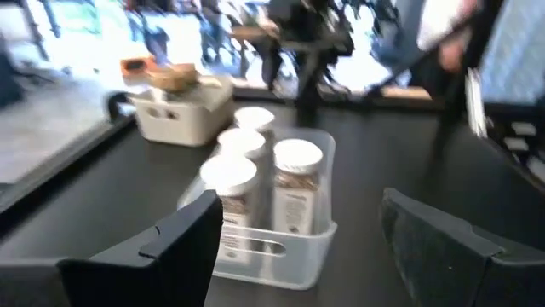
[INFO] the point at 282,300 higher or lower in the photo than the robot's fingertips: lower
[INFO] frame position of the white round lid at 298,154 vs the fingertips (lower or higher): higher
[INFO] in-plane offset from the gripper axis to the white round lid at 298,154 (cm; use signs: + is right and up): [1.4, -4.1]
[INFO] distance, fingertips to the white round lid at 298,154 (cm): 17.9
